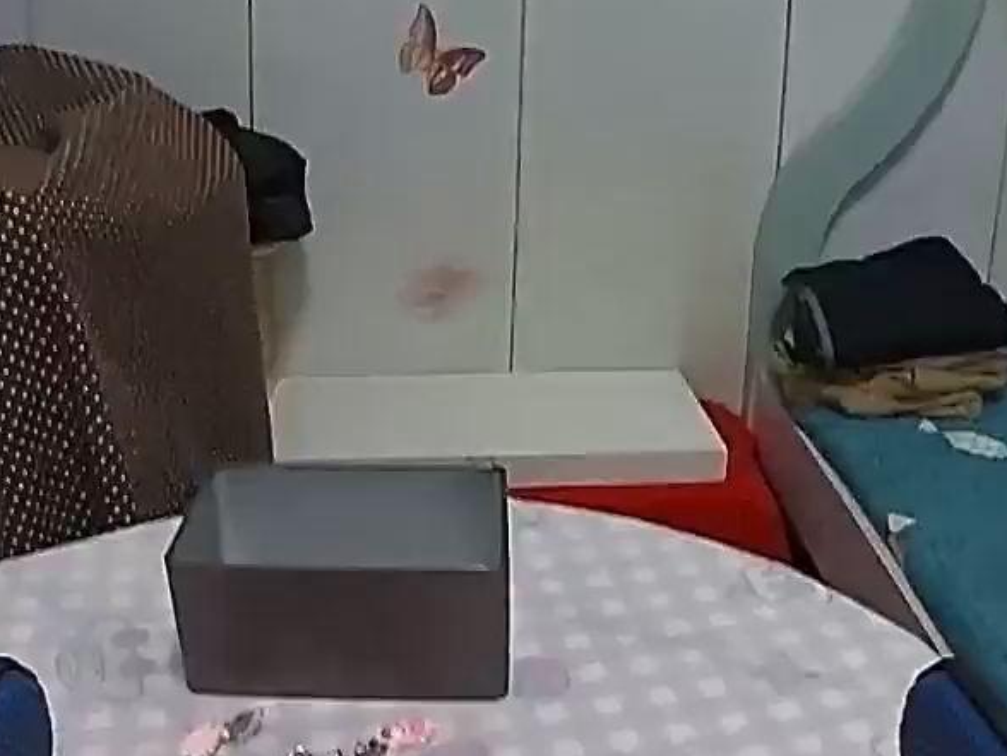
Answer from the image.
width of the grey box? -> ~5.6 inches
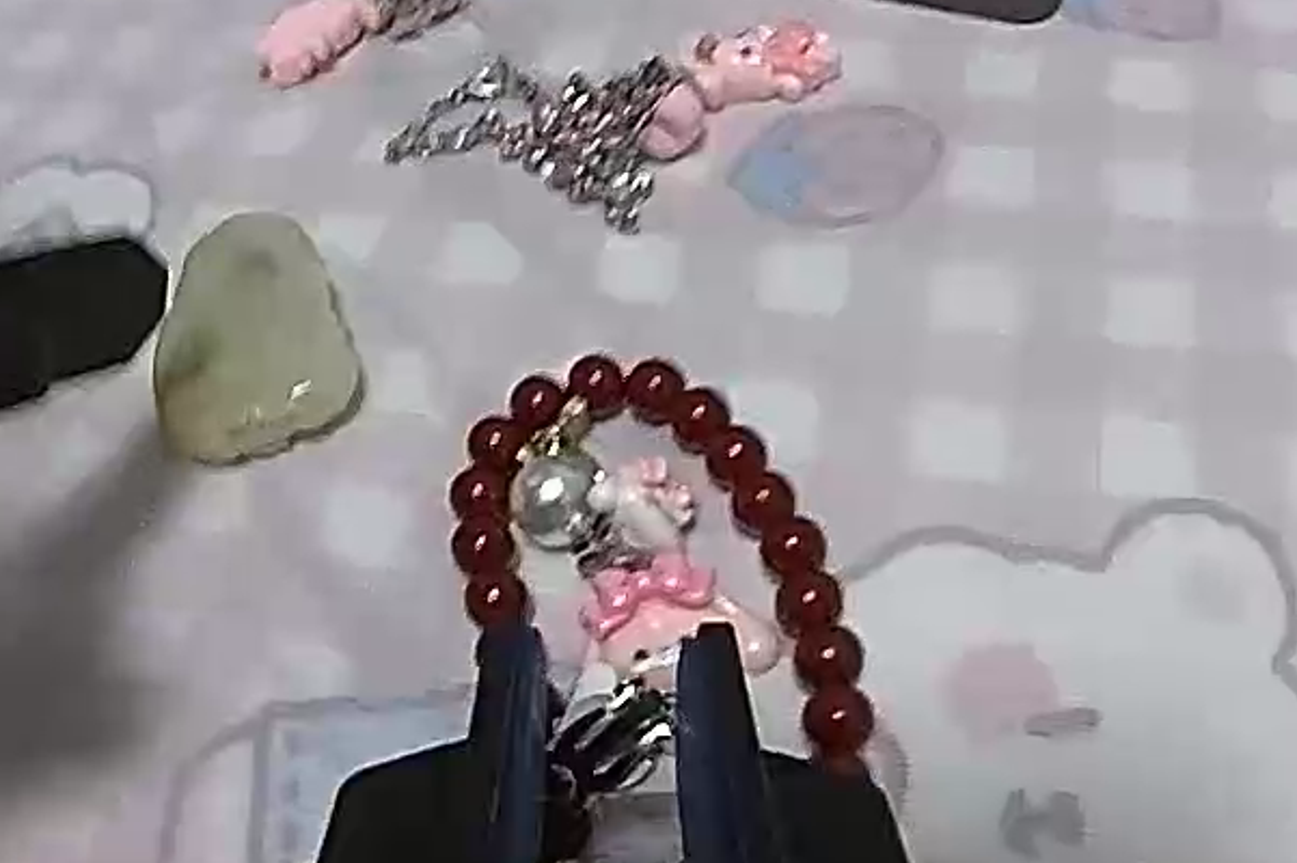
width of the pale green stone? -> ~1.1 inches
